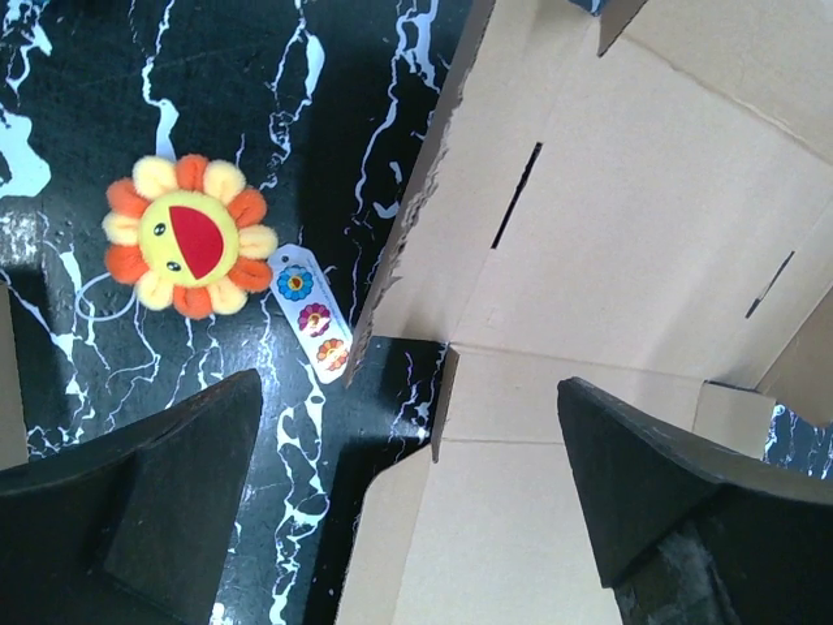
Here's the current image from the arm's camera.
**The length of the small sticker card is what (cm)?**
7.3

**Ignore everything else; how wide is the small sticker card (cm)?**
2.5

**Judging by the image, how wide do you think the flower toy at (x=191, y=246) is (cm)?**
6.6

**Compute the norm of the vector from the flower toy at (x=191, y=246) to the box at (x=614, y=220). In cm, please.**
23.5

